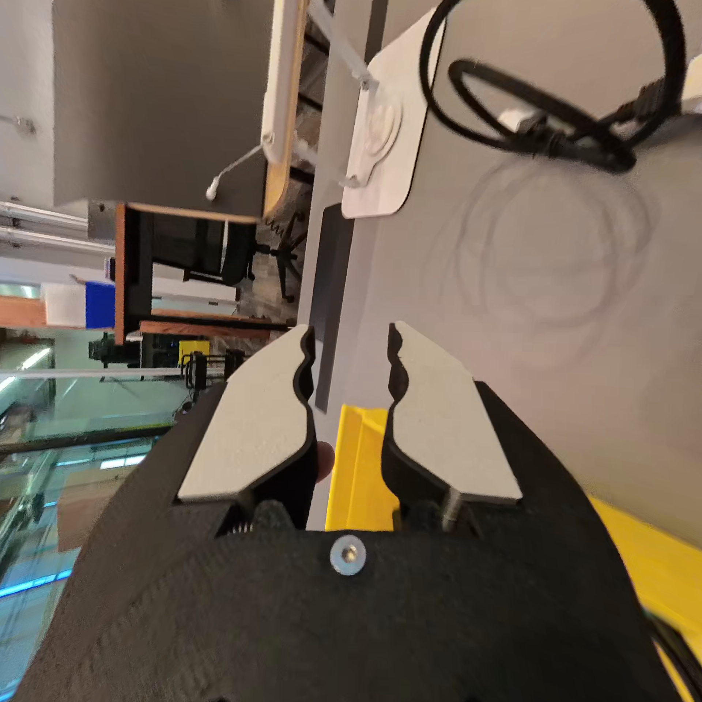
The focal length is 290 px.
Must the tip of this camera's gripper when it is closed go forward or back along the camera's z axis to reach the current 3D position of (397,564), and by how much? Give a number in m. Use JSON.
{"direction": "back", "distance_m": 0.095}

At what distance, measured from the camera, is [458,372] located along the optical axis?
3.76 inches

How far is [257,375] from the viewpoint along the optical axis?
9.5 centimetres

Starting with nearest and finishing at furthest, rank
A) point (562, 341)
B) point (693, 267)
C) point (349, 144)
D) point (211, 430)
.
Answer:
point (211, 430) → point (693, 267) → point (562, 341) → point (349, 144)

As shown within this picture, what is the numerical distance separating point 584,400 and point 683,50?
0.645ft

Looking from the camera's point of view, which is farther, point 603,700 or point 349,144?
point 349,144

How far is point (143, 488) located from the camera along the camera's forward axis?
63mm

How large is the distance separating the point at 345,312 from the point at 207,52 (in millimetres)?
347

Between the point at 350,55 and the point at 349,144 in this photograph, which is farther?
the point at 349,144

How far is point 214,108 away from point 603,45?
1.151 ft

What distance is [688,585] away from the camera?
0.137 m

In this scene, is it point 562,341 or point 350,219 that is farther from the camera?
point 350,219

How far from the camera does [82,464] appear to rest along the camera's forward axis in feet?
13.115

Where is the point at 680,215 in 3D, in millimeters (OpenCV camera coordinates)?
(205, -84, 184)

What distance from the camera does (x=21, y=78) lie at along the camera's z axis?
288.5cm

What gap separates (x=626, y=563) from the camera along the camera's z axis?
14.4cm

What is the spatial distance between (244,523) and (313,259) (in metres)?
0.588

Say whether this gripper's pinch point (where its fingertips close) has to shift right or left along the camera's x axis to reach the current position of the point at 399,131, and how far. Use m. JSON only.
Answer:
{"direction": "right", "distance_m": 0.065}

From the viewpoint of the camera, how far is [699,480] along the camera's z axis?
175mm

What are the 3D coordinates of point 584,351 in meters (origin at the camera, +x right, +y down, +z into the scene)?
(0.177, 0.000, 0.223)

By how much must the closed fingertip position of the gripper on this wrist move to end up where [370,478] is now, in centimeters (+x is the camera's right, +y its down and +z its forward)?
(2.3, 16.0, 20.2)

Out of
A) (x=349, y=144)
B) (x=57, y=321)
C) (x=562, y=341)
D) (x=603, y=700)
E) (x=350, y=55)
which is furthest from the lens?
(x=57, y=321)

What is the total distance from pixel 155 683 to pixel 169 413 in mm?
5724

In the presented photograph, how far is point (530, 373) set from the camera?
0.835 ft

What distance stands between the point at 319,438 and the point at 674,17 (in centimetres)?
57.7

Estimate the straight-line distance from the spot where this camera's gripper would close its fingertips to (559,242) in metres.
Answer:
0.208

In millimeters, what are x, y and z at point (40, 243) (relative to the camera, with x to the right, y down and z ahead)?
(-3286, -1135, 3116)
